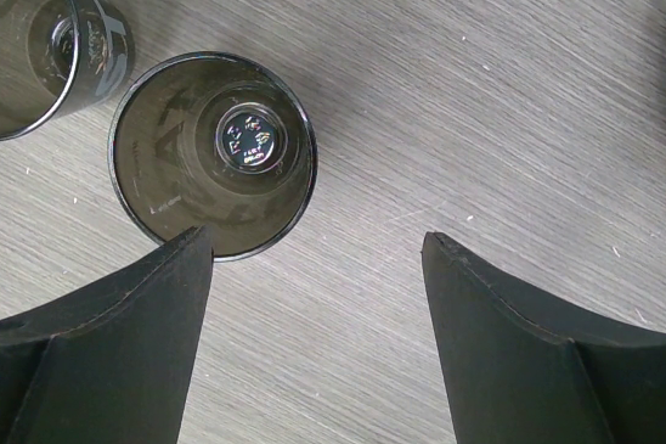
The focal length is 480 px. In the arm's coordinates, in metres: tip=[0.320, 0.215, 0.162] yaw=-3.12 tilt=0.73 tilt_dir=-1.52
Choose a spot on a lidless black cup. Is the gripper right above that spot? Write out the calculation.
Lidless black cup: at (32, 48)
Going straight down, the gripper lands at: (327, 178)
Gap right in the image ≈ -0.172 m
Gap up in the image ≈ 0.078 m
Image right, in the arm's axes = (cos(yaw), sin(yaw)) = (cos(-3.12), sin(-3.12)) = (-1.000, -0.022)
Image up, in the arm's axes = (-sin(yaw), cos(yaw)) = (0.022, -1.000)
Move = gap right × image right + gap up × image up = -0.172 × (-1.000, -0.022) + 0.078 × (0.022, -1.000) = (0.174, -0.074) m
New position = tip + move = (0.320, 0.215) + (0.174, -0.074) = (0.494, 0.141) m
Distance to move = √(0.174² + (-0.074)²) = 0.189 m
Lined up (within 0.02 m)? 0.189 ≥ 0.02, so no
